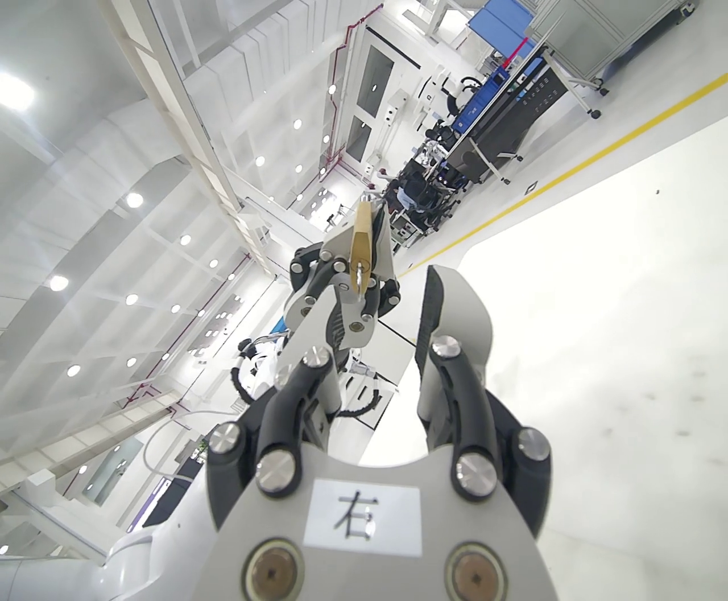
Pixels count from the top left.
**Please tell me the depth of the spot at column 628, row 482 as seen from the camera. I need it in centimetres. Number only.**
17.1

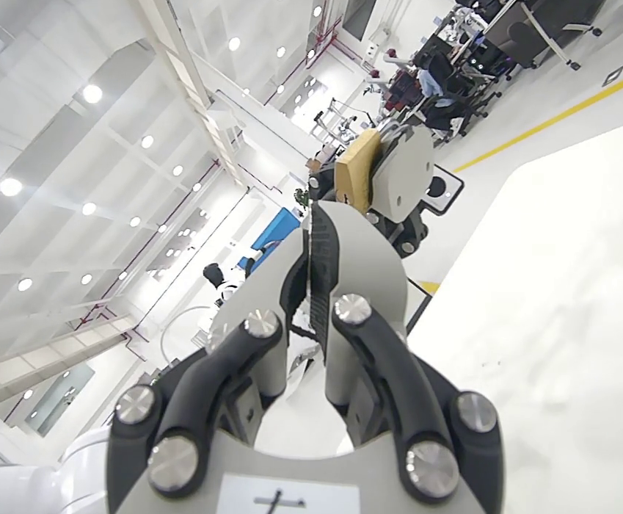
**Please tell me the depth of the spot at column 133, row 368 as seen from the camera. I need it in centimetres. Number only.**
692.6

